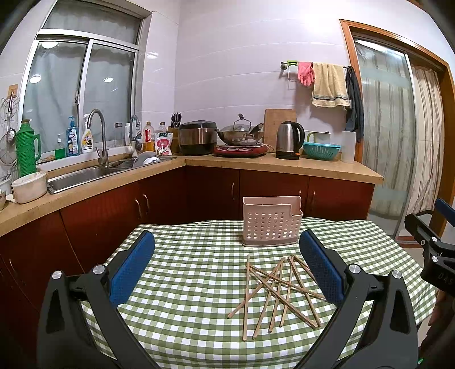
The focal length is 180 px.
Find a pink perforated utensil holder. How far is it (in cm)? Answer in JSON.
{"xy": [272, 221], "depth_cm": 49.3}
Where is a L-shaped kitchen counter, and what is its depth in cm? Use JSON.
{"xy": [284, 166], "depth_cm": 82.1}
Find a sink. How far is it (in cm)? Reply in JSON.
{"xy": [85, 176], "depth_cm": 69.3}
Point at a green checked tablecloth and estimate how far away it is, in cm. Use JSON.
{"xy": [193, 284], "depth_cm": 36.7}
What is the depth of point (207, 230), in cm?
62.2
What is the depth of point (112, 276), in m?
0.06
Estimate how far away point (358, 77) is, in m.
0.89
